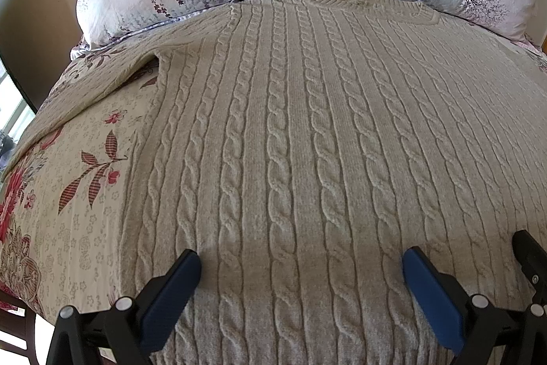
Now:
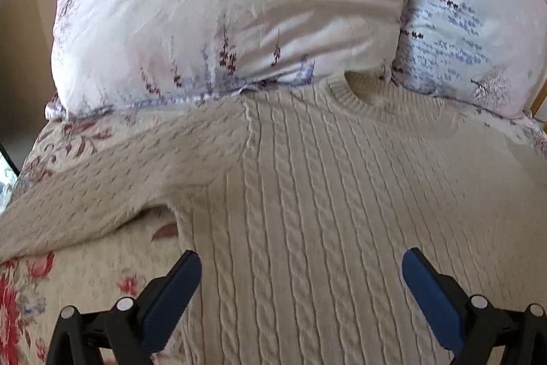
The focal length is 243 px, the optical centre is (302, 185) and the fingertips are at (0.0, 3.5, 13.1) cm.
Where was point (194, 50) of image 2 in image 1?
out of view
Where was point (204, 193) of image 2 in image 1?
[184, 48]
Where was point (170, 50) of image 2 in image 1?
out of view
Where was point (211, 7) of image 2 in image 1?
out of view
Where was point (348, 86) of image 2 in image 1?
out of view
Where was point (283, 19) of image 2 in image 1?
out of view
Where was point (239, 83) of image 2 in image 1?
out of view
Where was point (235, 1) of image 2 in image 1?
out of view
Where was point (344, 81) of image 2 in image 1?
out of view
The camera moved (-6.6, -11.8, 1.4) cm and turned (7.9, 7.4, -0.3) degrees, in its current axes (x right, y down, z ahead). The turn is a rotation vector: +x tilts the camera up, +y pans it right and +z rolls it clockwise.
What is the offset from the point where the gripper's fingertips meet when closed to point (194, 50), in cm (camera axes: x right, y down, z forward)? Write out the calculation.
Same point in image 1: out of view, so can't triangulate
Depth ≈ 21.2 cm
Right of the camera ≈ -11.5 cm
Down from the camera ≈ -14.4 cm
From the fingertips = (right, down, depth) - fingertips = (-11.5, -14.4, 21.2) - (0.0, 3.5, 13.1) = (-11.5, -17.9, 8.1) cm
If I closed now, would that point be between the fingertips? no
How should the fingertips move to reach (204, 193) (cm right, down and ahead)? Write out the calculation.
Same point in image 1: (184, 48)
Lens distortion: too large to triangulate
Depth ≈ 18.0 cm
Right of the camera ≈ -7.7 cm
Down from the camera ≈ 0.6 cm
From the fingertips = (right, down, depth) - fingertips = (-7.7, 0.6, 18.0) - (0.0, 3.5, 13.1) = (-7.7, -2.9, 4.9) cm
If I closed now, would that point be between the fingertips? no
